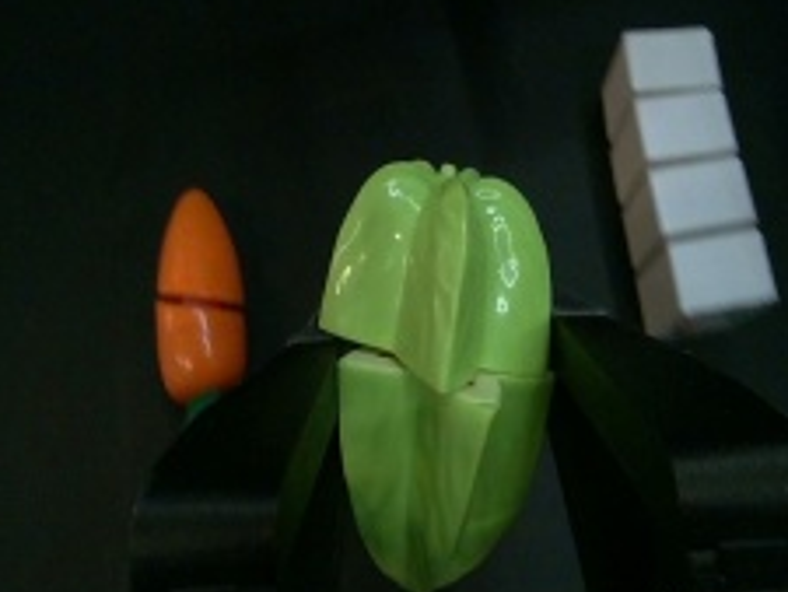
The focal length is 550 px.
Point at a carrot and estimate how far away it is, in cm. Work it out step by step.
Position in the image: (197, 292)
Edges: (155, 297), (243, 297)
Apparent span = 243 - 155 = 88 px
Real span ~ 3.3 cm
Depth = focal length * real span / apparent span = 550 * 3.3 / 88 = 20.6 cm
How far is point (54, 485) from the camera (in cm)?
21.8
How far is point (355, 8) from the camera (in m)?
0.278
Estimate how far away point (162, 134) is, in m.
0.260
